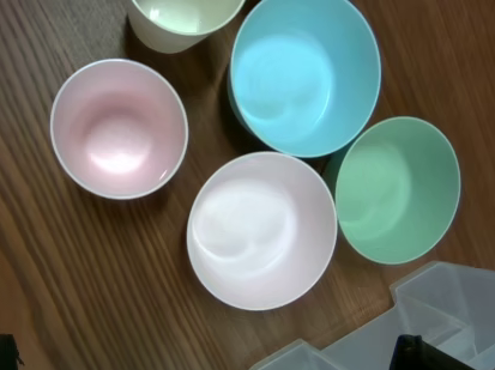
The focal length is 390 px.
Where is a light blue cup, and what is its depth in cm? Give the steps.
Location: (306, 70)
Edge pixels: (230, 79), (380, 79)
Apparent size = 380 - 230 = 150 px
True size ≈ 11.4 cm
Distance from the camera = focal length × true size / apparent size = 390 × 11.4 / 150 = 29.6 cm
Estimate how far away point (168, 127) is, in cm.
25.6
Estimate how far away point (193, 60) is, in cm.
30.3
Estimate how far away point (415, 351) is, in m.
0.085
